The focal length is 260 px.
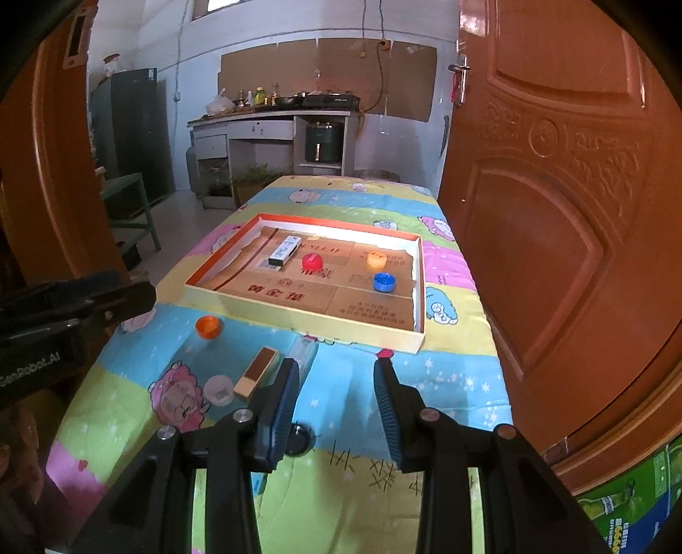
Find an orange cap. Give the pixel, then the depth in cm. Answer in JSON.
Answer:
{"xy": [209, 326], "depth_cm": 28.0}

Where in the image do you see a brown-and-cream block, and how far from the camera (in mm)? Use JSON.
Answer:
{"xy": [256, 372], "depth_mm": 234}

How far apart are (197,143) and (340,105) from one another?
109.9 centimetres

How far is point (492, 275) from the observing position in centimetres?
62.2

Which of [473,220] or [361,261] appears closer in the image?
[361,261]

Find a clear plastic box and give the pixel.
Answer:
(304,352)

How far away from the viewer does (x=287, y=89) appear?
1.571 metres

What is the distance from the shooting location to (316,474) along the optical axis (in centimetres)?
17.8

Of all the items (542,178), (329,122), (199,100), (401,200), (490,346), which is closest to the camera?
(490,346)

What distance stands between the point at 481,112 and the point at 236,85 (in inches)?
82.72

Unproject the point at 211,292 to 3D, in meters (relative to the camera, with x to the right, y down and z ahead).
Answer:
(-0.154, -0.007, 0.290)

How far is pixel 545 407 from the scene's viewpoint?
1.332 feet

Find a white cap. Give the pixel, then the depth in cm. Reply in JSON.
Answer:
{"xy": [218, 389], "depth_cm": 22.3}

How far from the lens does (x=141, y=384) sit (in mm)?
219

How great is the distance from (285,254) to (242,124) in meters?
1.555

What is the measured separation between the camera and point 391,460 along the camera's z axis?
190mm

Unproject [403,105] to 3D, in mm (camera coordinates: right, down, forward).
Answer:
(479, -1428, 1517)

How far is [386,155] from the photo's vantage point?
1802 millimetres

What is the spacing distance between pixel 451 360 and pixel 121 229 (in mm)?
2304

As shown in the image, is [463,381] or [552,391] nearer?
[463,381]

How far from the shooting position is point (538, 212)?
42.2 centimetres
